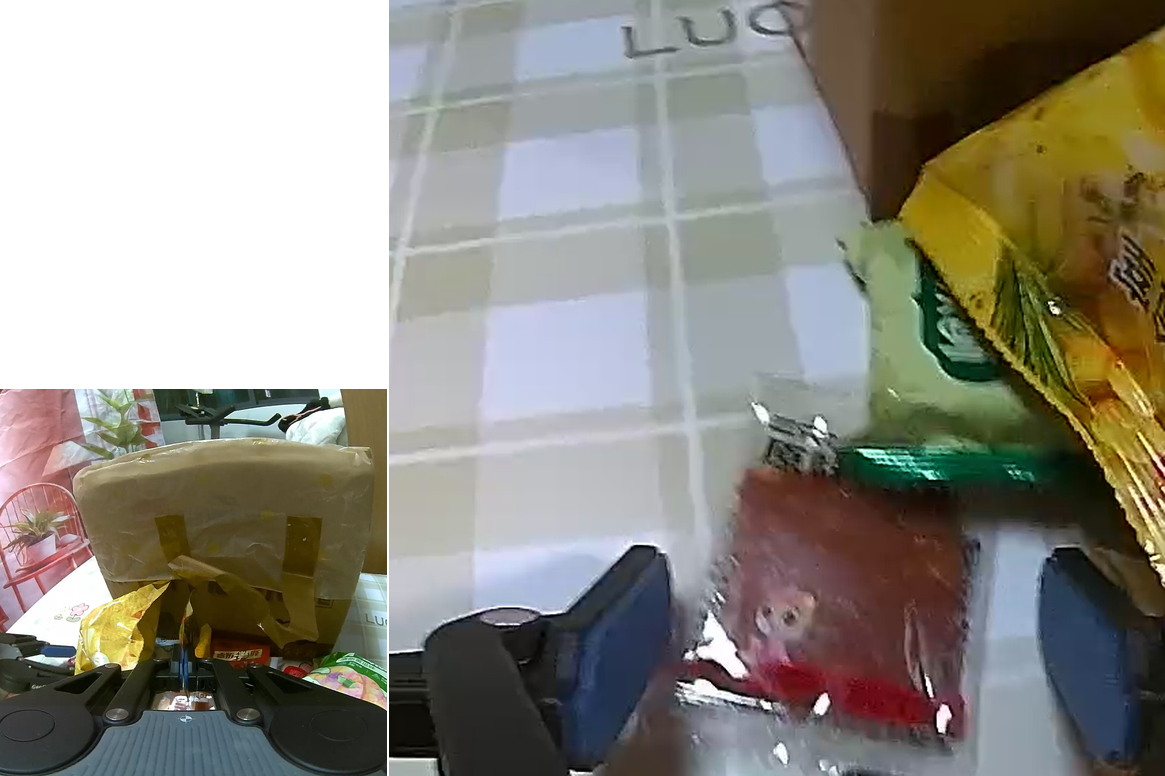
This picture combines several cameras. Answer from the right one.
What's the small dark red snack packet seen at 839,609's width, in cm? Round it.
around 4 centimeters
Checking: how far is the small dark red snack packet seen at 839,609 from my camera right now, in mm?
around 159 millimeters
